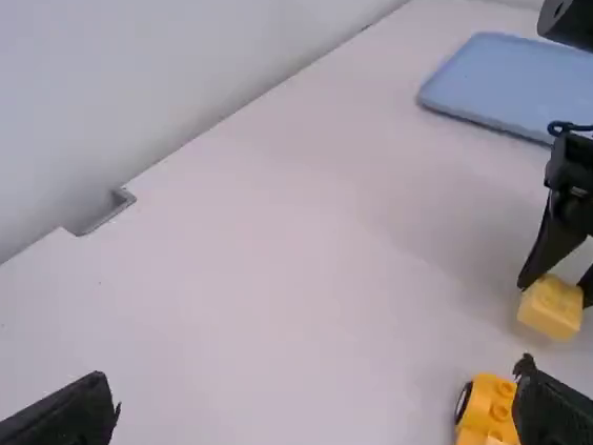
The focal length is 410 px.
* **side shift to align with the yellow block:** 16 cm right
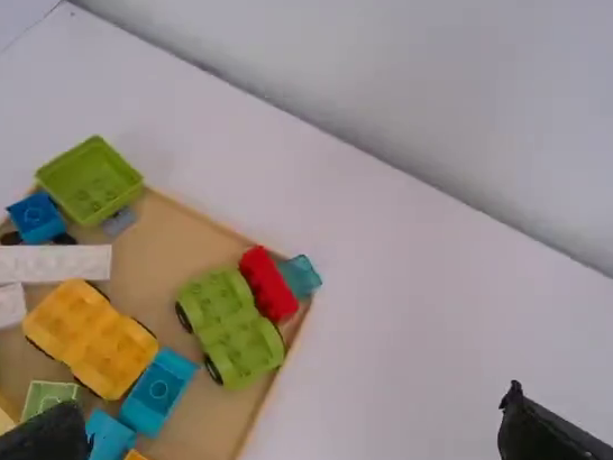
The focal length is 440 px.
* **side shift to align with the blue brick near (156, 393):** 10 cm left
